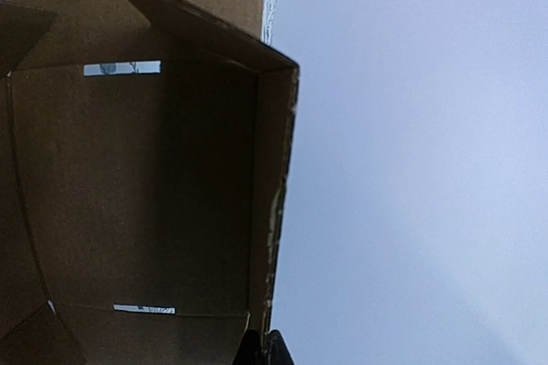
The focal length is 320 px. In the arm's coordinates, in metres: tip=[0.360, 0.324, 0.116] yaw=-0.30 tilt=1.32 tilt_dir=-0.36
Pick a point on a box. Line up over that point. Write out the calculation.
Box: at (118, 199)
Going straight down, the gripper lands at: (31, 271)
Gap right in the image ≈ 0.027 m
Gap up in the image ≈ 0.029 m
Image right, in the arm's axes = (cos(yaw), sin(yaw)) = (cos(-0.30), sin(-0.30)) = (0.955, -0.296)
Image up, in the arm's axes = (-sin(yaw), cos(yaw)) = (0.296, 0.955)
Move = gap right × image right + gap up × image up = 0.027 × (0.955, -0.296) + 0.029 × (0.296, 0.955) = (0.034, 0.020) m
New position = tip + move = (0.360, 0.324) + (0.034, 0.020) = (0.394, 0.344) m
Distance to move = √(0.034² + 0.020²) = 0.039 m
Lined up before the move (within 0.02 m)? 0.039 ≥ 0.02, so no
